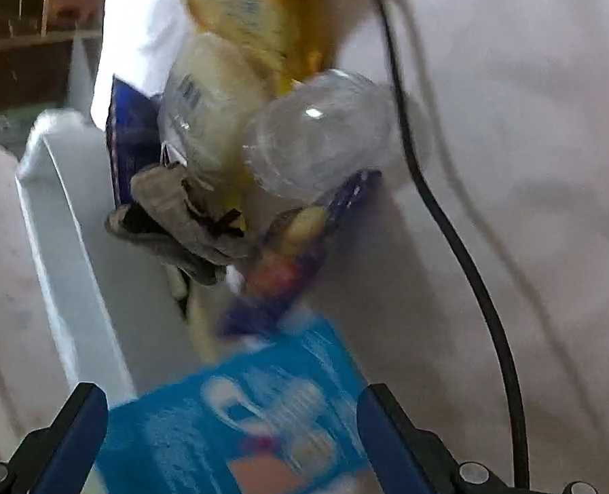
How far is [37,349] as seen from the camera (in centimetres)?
36.3

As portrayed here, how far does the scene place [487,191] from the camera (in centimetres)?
10.9

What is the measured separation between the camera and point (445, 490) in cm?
7.3

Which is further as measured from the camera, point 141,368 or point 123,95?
point 141,368

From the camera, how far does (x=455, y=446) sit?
13.3 centimetres

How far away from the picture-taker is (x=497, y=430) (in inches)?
4.65

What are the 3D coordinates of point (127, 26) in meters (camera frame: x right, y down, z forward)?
(-0.132, -0.181, 0.283)

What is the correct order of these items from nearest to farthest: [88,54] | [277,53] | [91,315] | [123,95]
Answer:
1. [277,53]
2. [123,95]
3. [91,315]
4. [88,54]

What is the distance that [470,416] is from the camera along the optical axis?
127 mm

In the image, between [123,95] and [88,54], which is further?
[88,54]

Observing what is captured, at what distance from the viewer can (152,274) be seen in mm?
282

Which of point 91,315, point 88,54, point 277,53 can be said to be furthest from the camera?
point 88,54

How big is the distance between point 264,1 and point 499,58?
0.253 ft

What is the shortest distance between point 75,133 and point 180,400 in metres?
0.257

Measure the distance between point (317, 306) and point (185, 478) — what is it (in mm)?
91

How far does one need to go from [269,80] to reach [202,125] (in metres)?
0.037

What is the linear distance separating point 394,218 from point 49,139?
0.275 m

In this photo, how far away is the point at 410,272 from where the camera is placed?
139 mm

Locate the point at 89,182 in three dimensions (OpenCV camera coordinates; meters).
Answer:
(-0.154, -0.050, 0.277)

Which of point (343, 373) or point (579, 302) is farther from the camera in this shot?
point (343, 373)

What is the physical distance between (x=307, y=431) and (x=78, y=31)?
1960 mm

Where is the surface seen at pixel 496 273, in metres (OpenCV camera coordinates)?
(0.056, 0.007, 0.112)

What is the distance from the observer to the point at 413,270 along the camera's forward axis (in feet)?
0.450
